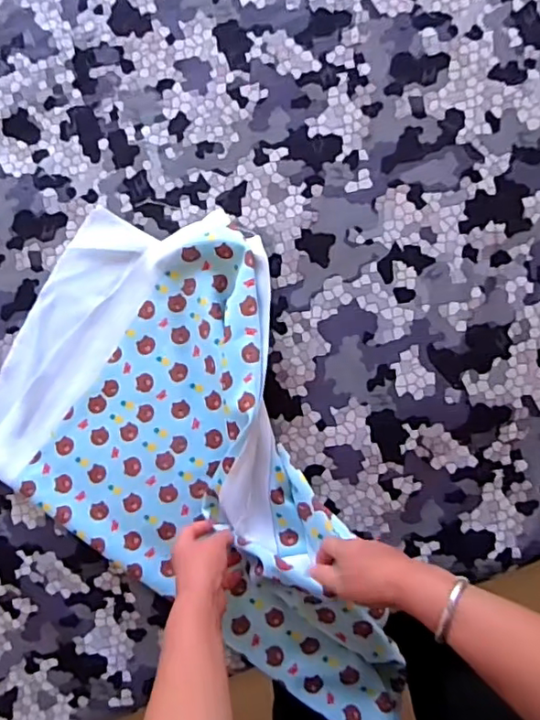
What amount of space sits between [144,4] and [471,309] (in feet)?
1.747

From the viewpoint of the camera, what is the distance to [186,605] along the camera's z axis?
0.495 metres

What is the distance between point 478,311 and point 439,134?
20.6 centimetres

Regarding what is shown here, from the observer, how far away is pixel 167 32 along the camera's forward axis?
70.5 cm

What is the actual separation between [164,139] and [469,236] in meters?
0.371

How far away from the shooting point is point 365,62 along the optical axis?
0.696m

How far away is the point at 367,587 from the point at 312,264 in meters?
0.357

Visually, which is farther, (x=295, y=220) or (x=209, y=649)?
(x=295, y=220)

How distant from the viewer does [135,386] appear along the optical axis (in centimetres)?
66.5

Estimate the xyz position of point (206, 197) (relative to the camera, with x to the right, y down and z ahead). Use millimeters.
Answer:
(-77, -191, 687)

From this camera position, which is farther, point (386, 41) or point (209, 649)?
point (386, 41)

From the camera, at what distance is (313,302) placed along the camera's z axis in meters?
0.676

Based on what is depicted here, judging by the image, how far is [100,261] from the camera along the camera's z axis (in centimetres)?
68.0

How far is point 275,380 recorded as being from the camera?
2.181 ft

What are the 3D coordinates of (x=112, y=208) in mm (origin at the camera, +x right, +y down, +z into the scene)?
(-191, -182, 689)

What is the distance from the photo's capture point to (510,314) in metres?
0.672

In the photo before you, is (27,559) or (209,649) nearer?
(209,649)

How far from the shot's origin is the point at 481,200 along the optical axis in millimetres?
678

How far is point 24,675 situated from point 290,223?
63.1 centimetres

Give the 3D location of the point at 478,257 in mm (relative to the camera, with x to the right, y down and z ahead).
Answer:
(230, -113, 675)

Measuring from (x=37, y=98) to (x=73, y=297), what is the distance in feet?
0.833
